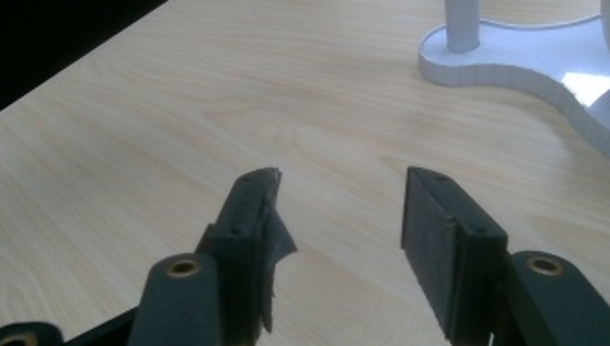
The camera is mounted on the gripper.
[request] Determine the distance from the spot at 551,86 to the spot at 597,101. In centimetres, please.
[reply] 2.7 cm
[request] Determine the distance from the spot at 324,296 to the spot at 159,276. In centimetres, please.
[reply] 13.1 cm
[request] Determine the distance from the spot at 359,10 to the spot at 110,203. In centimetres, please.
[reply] 27.0 cm
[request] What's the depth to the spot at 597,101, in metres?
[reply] 0.199 m
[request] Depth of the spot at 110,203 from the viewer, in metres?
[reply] 0.283 m
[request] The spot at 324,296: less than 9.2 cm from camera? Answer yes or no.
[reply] no
